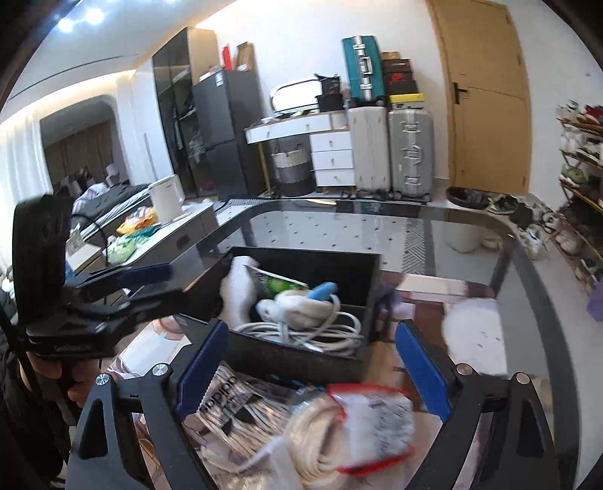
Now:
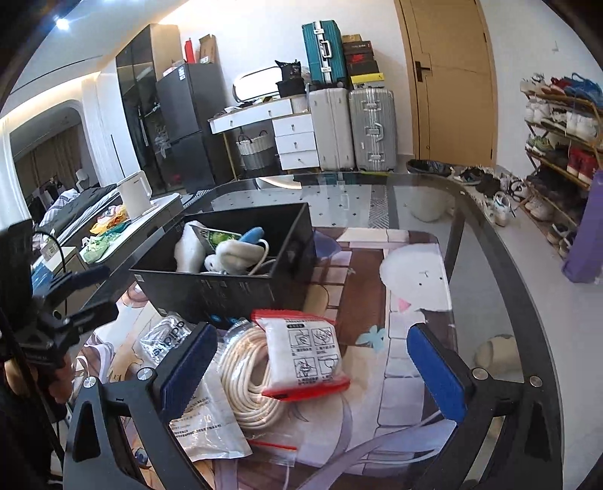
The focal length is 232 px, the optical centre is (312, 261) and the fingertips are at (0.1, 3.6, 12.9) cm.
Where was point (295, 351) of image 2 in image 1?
[377, 431]
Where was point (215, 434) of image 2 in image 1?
out of view
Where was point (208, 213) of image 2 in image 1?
[259, 248]
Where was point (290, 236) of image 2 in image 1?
[372, 302]
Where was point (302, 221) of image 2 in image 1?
[376, 278]
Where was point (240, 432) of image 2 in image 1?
out of view
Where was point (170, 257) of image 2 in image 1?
[214, 293]
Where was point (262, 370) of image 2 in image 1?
[331, 439]
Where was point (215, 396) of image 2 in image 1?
[282, 467]
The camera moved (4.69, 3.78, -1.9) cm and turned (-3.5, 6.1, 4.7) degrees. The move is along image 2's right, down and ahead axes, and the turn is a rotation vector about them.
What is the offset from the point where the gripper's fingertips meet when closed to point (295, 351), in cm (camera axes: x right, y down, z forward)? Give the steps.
Match in image 1: (377, 431)
Lens distortion: too large to triangulate
Depth ≈ 14.2 cm
Right of the camera ≈ -1.1 cm
Down from the camera ≈ 5.9 cm
From the fingertips = (right, down, depth) - fingertips = (-1.1, 5.9, 14.2) - (0.1, 3.6, 12.9) = (-1.2, 2.3, 1.3) cm
Would the fingertips close on that exact spot? no
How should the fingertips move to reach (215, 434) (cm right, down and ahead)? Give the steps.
Match in image 1: out of view, so can't triangulate
Depth ≈ 11.5 cm
Right of the camera ≈ -6.7 cm
Down from the camera ≈ 11.9 cm
From the fingertips = (right, down, depth) - fingertips = (-6.7, 11.9, 11.5) - (0.1, 3.6, 12.9) = (-6.8, 8.3, -1.4) cm
Would the fingertips close on that exact spot? no
